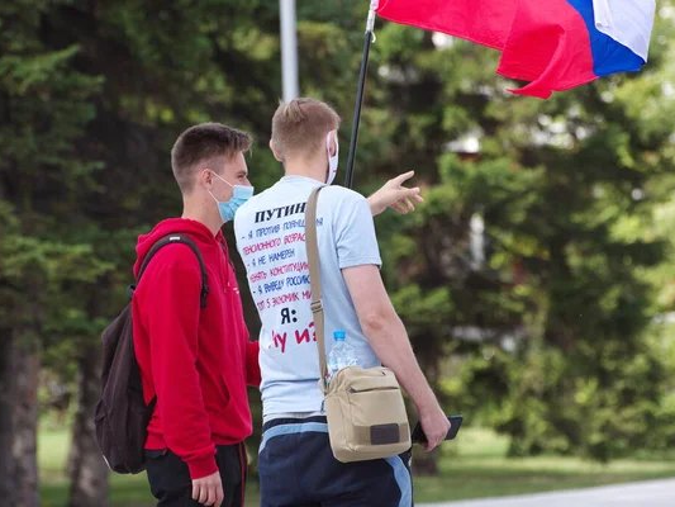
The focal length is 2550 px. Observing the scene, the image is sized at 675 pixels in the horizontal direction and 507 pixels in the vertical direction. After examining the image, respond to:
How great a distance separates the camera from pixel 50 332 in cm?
2390

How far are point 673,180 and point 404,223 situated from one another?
47.3 feet

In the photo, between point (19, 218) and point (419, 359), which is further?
point (419, 359)

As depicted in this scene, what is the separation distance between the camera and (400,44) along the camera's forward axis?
3636 cm

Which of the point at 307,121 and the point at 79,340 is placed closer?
the point at 307,121

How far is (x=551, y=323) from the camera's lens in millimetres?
42069

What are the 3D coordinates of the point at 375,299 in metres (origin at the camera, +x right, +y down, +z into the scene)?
(0.10, 0.12, 6.42)

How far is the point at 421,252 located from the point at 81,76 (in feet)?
62.2

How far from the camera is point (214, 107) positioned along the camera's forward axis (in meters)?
28.0

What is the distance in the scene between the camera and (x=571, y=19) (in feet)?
33.6

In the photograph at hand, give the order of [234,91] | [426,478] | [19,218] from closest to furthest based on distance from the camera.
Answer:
[19,218] → [234,91] → [426,478]

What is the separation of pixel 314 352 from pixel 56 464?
1782 inches

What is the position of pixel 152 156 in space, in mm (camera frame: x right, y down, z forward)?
(-1992, -1044, 27461)

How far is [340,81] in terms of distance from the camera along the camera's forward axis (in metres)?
28.6

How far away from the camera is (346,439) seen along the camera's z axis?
6.31 m

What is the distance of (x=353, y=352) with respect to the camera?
654 centimetres

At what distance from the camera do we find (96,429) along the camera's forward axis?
25.0ft

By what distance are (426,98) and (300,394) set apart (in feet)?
113

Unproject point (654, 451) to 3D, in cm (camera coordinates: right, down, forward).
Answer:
(586, 367, 4715)

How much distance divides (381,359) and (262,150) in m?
19.8

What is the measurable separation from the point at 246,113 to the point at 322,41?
1482mm

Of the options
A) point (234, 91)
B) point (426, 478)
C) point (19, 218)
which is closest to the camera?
point (19, 218)

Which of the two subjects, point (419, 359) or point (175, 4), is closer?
point (175, 4)
